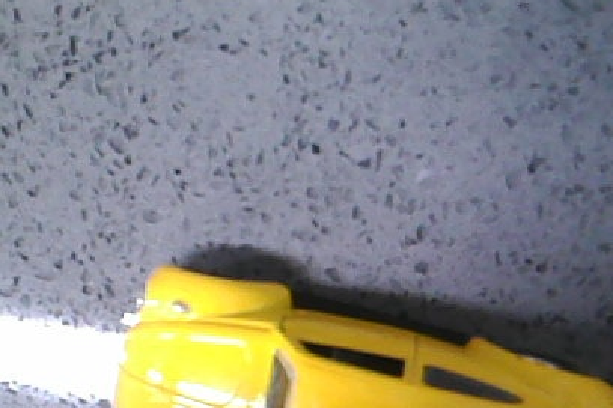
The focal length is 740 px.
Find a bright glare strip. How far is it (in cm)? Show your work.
Pixel: (51, 357)
Endpoints: (7, 383), (18, 318)
Apparent span = √((18 - 7)² + (383 - 318)²) = 66 px
Physical span ≈ 1.5 cm
Distance = focal length × physical span / apparent span = 740 × 1.5 / 66 = 16.8 cm
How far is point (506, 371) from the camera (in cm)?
13.3
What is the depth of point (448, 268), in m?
0.158
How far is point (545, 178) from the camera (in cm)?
15.4
